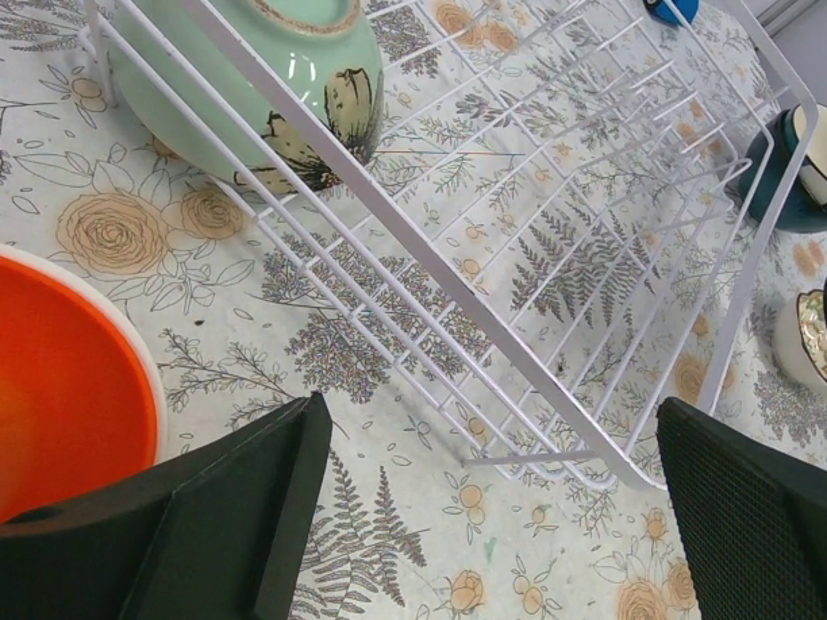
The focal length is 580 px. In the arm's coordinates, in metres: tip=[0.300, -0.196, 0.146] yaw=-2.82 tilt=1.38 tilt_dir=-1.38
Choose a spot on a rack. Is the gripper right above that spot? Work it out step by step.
Rack: pixel (520, 354)
Spot straight below the gripper: (315, 490)
Error right in the picture ~ 0.028 m
Error up in the picture ~ 0.029 m
Picture right, in the arm's axes = (cos(yaw), sin(yaw)) = (cos(-2.82), sin(-2.82)) = (-0.949, -0.316)
Picture up, in the arm's axes = (-sin(yaw), cos(yaw)) = (0.316, -0.949)
Move = error right * picture right + error up * picture up = 0.028 * (-0.949, -0.316) + 0.029 * (0.316, -0.949) = (-0.017, -0.036) m
New position = tip + move = (0.300, -0.196) + (-0.017, -0.036) = (0.283, -0.232) m
Length of the move = sqrt((-0.017)**2 + (-0.036)**2) = 0.040 m
Lined up (within 0.02 m)? 0.040 >= 0.02, so no
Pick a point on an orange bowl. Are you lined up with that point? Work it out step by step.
Orange bowl: pixel (42, 397)
Spot straight below the gripper: (315, 490)
Error right in the picture ~ -0.101 m
Error up in the picture ~ 0.011 m
Picture right, in the arm's axes = (cos(yaw), sin(yaw)) = (cos(-2.82), sin(-2.82)) = (-0.949, -0.316)
Picture up, in the arm's axes = (-sin(yaw), cos(yaw)) = (0.316, -0.949)
Move = error right * picture right + error up * picture up = -0.101 * (-0.949, -0.316) + 0.011 * (0.316, -0.949) = (0.099, 0.021) m
New position = tip + move = (0.300, -0.196) + (0.099, 0.021) = (0.399, -0.175) m
Length of the move = sqrt(0.099**2 + 0.021**2) = 0.101 m
Lined up (within 0.02 m)? 0.101 >= 0.02, so no
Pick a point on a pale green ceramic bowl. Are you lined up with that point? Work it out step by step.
Pale green ceramic bowl: pixel (310, 34)
Spot straight below the gripper: (315, 490)
Error right in the picture ~ -0.055 m
Error up in the picture ~ 0.152 m
Picture right, in the arm's axes = (cos(yaw), sin(yaw)) = (cos(-2.82), sin(-2.82)) = (-0.949, -0.316)
Picture up, in the arm's axes = (-sin(yaw), cos(yaw)) = (0.316, -0.949)
Move = error right * picture right + error up * picture up = -0.055 * (-0.949, -0.316) + 0.152 * (0.316, -0.949) = (0.100, -0.127) m
New position = tip + move = (0.300, -0.196) + (0.100, -0.127) = (0.400, -0.323) m
Length of the move = sqrt(0.100**2 + (-0.127)**2) = 0.162 m
Lined up (within 0.02 m)? 0.162 >= 0.02, so no
